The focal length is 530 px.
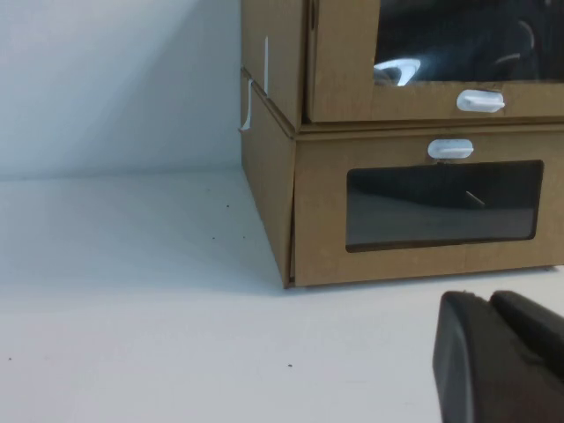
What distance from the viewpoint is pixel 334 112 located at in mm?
405

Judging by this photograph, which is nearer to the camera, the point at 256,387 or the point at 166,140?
the point at 256,387

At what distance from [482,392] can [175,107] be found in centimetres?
67.5

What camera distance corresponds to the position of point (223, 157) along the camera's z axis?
75.2 cm

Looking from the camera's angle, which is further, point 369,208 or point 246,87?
point 246,87

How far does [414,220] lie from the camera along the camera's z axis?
484 mm

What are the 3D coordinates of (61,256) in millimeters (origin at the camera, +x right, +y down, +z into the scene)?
(-224, 40, 544)

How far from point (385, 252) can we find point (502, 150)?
13.3 cm

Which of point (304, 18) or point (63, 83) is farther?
point (63, 83)

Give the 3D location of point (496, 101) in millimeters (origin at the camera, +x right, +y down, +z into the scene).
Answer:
(166, -90, 421)

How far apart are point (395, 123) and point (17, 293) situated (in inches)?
14.23

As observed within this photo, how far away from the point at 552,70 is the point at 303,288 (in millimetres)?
285

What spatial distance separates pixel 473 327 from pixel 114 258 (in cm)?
48.9

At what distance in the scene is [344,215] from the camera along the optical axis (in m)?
0.46

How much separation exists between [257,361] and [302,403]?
0.05m

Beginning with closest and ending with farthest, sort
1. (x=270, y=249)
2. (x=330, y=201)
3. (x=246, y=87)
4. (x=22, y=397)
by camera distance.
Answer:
(x=22, y=397) → (x=330, y=201) → (x=270, y=249) → (x=246, y=87)

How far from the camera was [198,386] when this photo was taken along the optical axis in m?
0.38

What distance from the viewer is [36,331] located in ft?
1.43

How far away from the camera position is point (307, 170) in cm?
43.9

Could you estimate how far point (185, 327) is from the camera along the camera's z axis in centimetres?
44.0

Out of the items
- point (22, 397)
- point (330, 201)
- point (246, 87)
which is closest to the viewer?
point (22, 397)

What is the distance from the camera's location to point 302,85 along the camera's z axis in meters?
0.41

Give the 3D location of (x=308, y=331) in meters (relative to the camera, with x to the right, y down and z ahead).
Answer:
(0.020, 0.094, 0.438)
